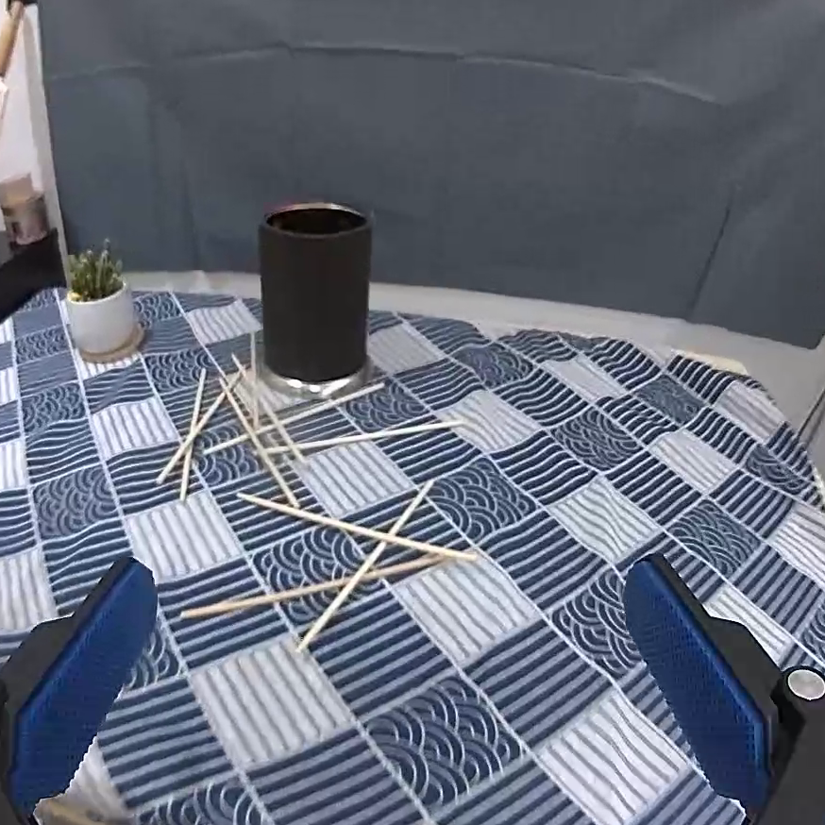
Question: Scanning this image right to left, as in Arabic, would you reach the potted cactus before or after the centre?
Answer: after

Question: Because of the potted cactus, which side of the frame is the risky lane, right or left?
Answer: left

